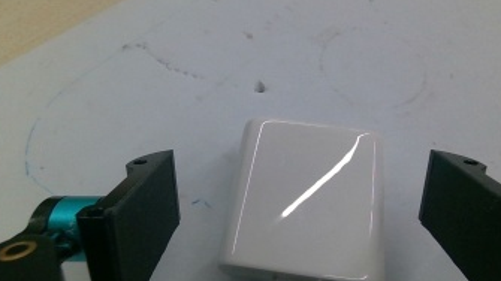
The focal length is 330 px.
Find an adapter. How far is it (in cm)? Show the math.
Pixel: (304, 236)
Endpoints: (229, 221), (382, 242)
Size in the image = √((382 - 229)² + (242 - 221)²) = 154 px
Actual size ≈ 4.4 cm
Depth = focal length × actual size / size in the image = 330 × 4.4 / 154 = 9.4 cm
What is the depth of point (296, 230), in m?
0.10
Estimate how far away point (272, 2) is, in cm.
17.0
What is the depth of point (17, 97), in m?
0.14
